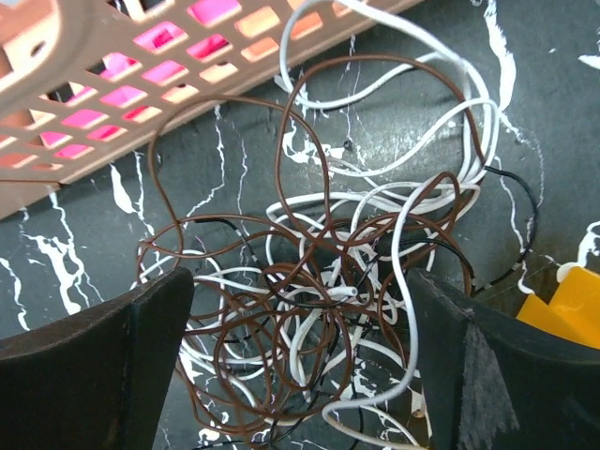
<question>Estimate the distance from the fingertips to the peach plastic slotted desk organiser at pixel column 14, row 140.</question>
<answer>12.3cm</answer>
